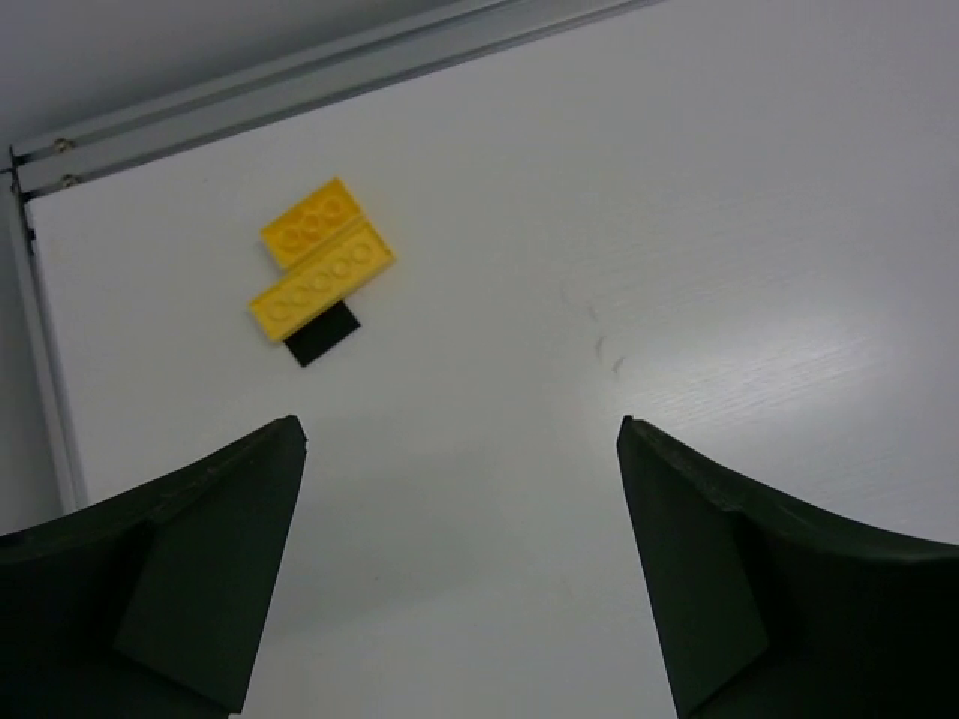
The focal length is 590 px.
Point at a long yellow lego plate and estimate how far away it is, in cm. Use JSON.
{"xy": [357, 253], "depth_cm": 38.2}
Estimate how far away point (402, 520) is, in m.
0.367
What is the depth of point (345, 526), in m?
0.369
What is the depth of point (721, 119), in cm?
38.6
